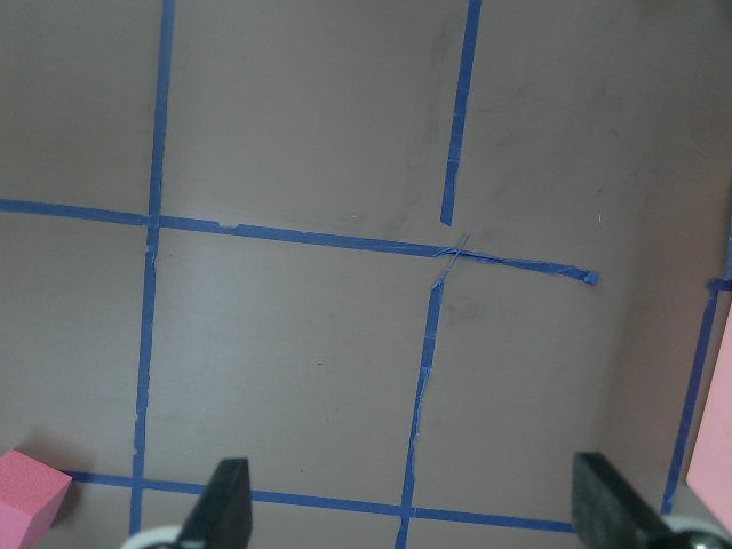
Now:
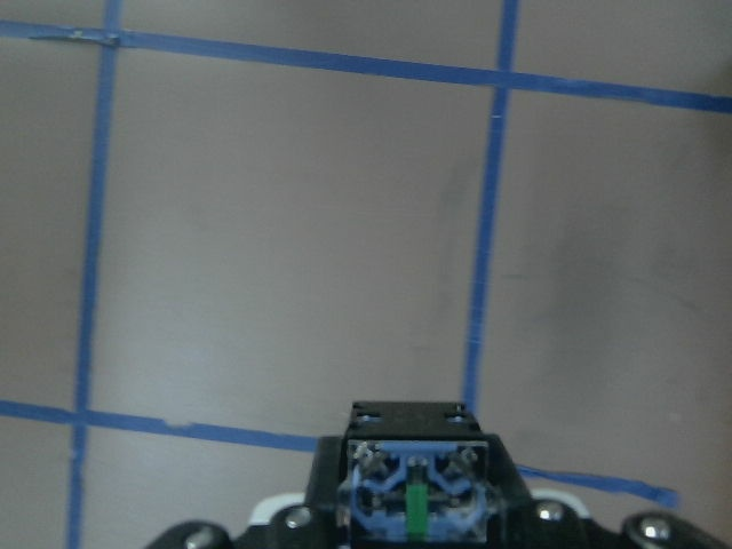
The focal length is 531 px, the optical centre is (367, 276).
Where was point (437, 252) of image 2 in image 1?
[426, 90]
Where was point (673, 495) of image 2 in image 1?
[596, 277]
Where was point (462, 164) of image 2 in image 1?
[446, 20]
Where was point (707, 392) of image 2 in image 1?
[625, 200]
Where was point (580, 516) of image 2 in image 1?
on the gripper
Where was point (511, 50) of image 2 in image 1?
out of view
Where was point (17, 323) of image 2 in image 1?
[101, 146]
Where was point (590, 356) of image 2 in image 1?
[539, 172]
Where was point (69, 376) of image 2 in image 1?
[143, 188]
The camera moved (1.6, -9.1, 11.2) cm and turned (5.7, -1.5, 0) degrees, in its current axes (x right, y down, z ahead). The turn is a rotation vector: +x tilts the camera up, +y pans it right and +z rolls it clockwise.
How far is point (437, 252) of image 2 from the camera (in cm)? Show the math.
In image 1: (426, 90)
Lens distortion: small
With the camera's turn undone = (426, 90) rotated by (-5.7, 1.5, 0) degrees = (438, 147)
Shift in y = 147 - 252 = -105 px
Pixels from centre = 147 - 276 = -129 px
Depth = (focal length · move down - pixels from centre · move ahead) / shift = (531 · (-9.1) - (-129) · 11.2) / (-105) = (-4832.1 - (-1444.8)) / (-105) = -3387.3 / (-105) = 32.3 cm
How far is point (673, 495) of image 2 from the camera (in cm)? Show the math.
In image 1: (596, 277)
Lens distortion: small
With the camera's turn undone = (596, 277) rotated by (-5.7, 1.5, 0) degrees = (614, 330)
Shift in y = 330 - 495 = -165 px
Pixels from centre = 330 - 276 = 54 px
Depth = (focal length · move down - pixels from centre · move ahead) / shift = (531 · (-9.1) - 54 · 11.2) / (-165) = (-4832.1 - 604.8) / (-165) = -5436.9 / (-165) = 33.0 cm
